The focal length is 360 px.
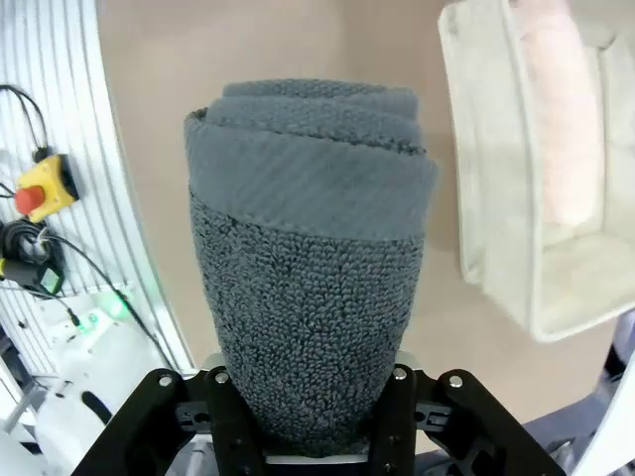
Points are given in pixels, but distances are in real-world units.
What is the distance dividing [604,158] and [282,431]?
43.5 cm

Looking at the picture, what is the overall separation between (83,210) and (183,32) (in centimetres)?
33.5

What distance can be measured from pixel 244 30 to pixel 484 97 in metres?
0.209

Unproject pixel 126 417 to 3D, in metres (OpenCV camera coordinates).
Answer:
(-0.053, 0.048, 0.082)

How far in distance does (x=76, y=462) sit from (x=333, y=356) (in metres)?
0.453

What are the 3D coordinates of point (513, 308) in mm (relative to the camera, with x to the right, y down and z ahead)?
(166, 54, 275)

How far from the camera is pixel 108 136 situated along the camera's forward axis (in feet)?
1.425

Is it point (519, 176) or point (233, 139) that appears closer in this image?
point (233, 139)

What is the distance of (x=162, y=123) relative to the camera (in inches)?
11.85

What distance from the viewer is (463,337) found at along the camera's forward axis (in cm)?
39.1

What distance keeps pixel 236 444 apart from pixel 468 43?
29.9 cm

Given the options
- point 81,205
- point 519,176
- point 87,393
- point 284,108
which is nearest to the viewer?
point 284,108

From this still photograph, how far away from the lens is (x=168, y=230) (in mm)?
337

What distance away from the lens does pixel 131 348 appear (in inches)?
20.12

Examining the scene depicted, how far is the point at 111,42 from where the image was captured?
269 mm

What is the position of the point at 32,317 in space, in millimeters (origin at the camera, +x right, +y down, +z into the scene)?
(-544, 139, 526)

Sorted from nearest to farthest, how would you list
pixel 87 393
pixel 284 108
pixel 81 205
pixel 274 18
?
pixel 284 108 < pixel 274 18 < pixel 87 393 < pixel 81 205

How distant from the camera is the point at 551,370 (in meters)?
0.423

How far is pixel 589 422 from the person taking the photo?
80.06 inches

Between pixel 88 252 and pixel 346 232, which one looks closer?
pixel 346 232

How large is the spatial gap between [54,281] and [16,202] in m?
0.162

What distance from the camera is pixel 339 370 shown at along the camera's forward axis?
8.9cm
